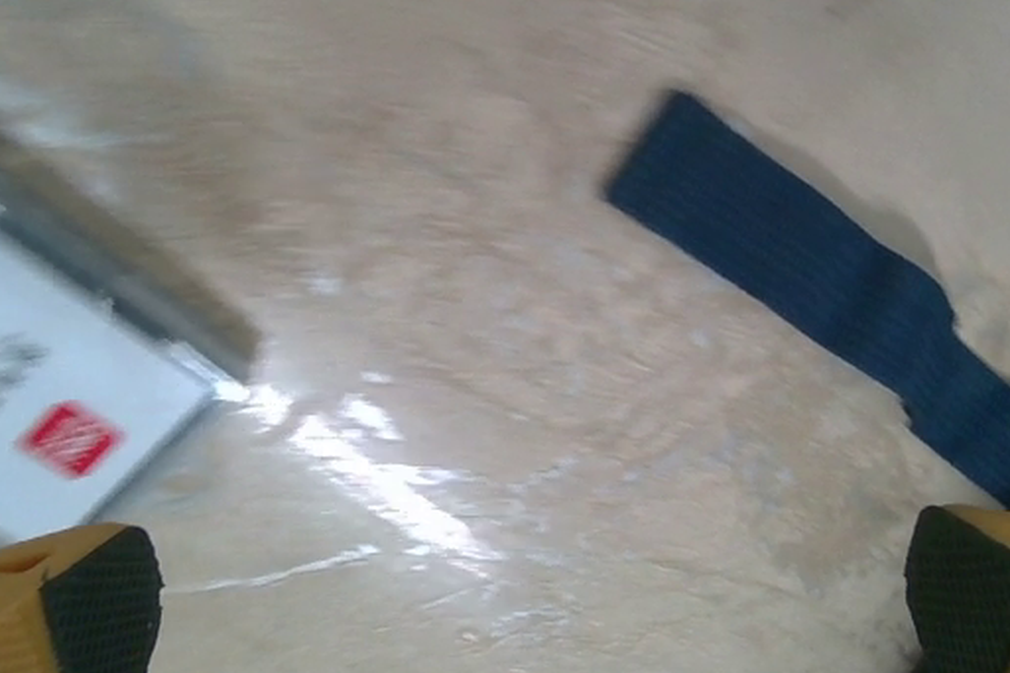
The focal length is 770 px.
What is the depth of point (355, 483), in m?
0.159
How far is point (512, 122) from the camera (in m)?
0.139
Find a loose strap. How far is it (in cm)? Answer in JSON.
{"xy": [823, 284], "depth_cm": 16.4}
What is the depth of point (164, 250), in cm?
13.5
